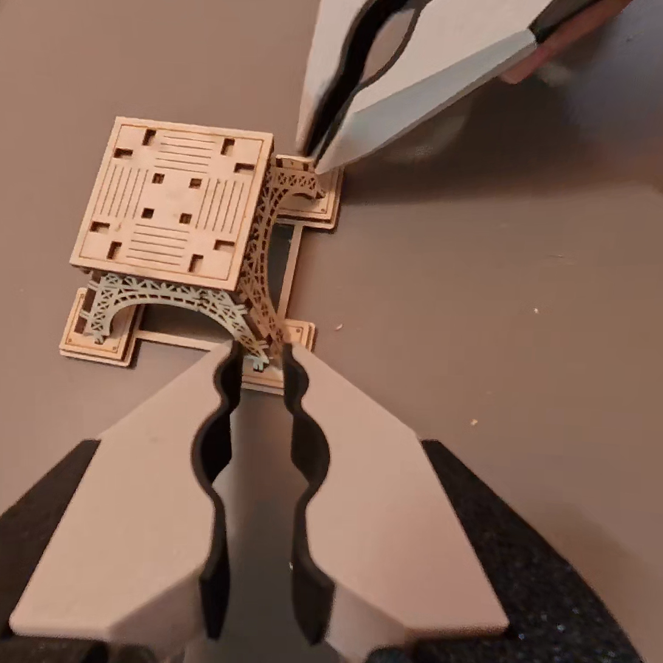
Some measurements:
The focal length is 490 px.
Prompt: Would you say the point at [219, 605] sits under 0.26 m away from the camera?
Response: yep

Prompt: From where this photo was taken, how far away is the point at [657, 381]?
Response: ~0.162 m

